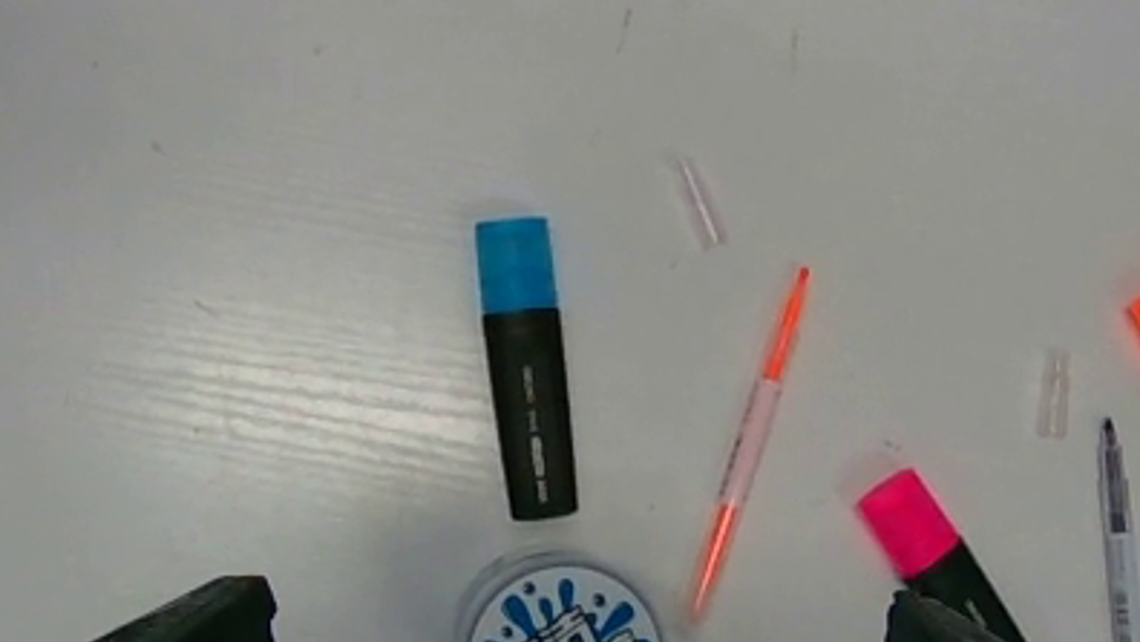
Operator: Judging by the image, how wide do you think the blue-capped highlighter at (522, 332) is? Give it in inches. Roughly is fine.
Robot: 1
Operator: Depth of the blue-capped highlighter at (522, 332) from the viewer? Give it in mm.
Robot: 392
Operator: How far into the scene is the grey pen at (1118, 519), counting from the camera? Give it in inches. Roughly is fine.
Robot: 17
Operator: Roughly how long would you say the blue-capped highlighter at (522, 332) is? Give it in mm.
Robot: 104
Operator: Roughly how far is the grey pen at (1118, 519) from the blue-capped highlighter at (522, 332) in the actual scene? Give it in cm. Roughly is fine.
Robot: 24
